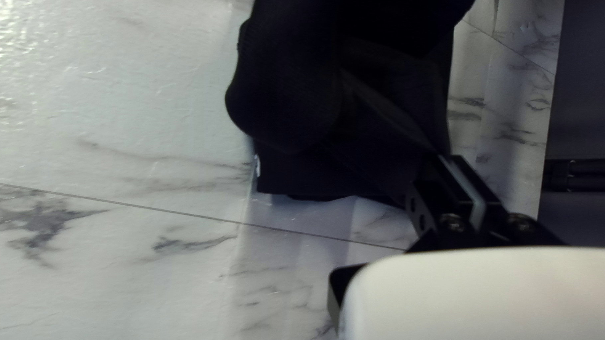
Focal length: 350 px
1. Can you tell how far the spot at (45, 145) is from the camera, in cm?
26 centimetres.
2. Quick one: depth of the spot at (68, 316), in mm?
259 millimetres.
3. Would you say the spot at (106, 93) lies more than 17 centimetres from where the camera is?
Yes.
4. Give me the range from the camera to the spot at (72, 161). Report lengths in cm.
26 centimetres.
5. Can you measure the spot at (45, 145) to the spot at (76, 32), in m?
0.09 metres.
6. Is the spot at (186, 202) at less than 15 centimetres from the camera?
No.
